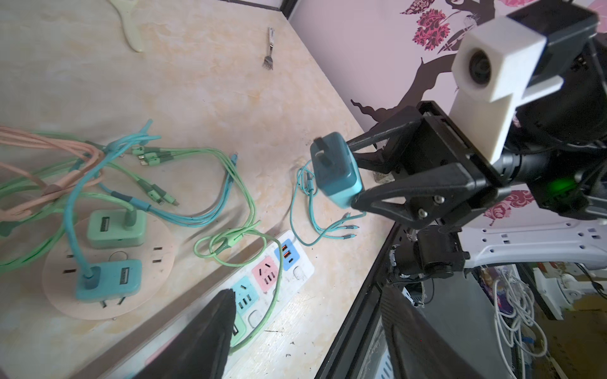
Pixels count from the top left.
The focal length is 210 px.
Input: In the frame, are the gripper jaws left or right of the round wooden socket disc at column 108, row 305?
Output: right
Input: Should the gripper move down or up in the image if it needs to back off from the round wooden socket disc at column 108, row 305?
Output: up
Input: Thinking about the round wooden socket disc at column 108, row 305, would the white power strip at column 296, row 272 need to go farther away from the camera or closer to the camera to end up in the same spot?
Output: closer
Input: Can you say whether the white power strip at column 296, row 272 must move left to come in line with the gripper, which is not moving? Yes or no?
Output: no
